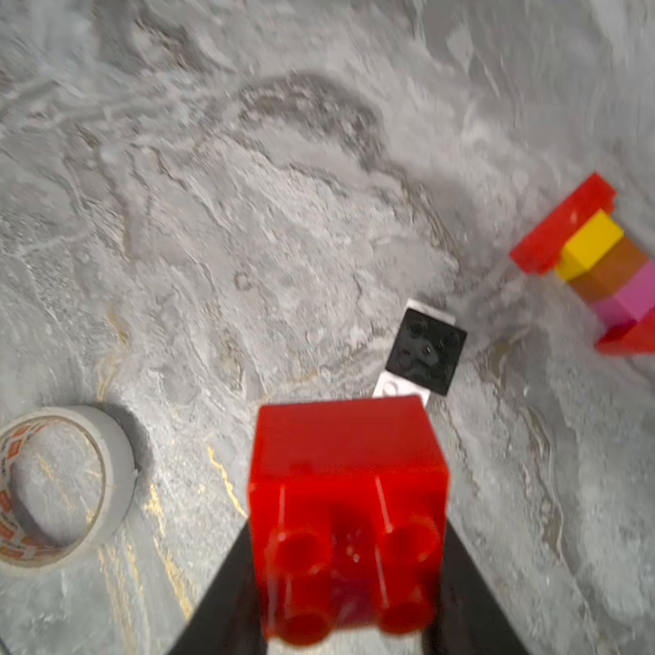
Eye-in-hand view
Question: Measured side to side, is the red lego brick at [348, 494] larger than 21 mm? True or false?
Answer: true

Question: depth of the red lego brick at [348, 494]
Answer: The red lego brick at [348, 494] sits about 69 mm away.

